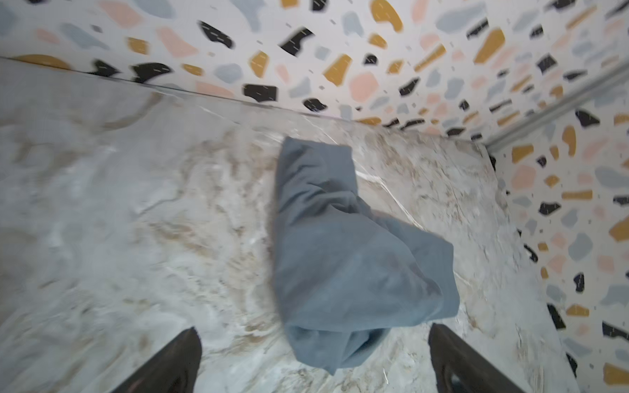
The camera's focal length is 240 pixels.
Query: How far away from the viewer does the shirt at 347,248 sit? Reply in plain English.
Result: The shirt at 347,248 appears at a camera distance of 27.1 cm.
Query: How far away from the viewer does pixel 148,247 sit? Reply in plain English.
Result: Pixel 148,247 appears at a camera distance of 25.8 cm.
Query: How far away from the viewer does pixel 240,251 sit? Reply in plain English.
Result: Pixel 240,251 appears at a camera distance of 29.7 cm.
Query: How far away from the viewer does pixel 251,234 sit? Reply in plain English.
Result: Pixel 251,234 appears at a camera distance of 31.0 cm.
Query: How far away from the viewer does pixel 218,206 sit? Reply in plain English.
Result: Pixel 218,206 appears at a camera distance of 30.5 cm.
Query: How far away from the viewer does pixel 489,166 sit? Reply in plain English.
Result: Pixel 489,166 appears at a camera distance of 63.7 cm.
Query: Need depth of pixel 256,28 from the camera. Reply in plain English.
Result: Measured from the camera, pixel 256,28 is 30.4 cm away.
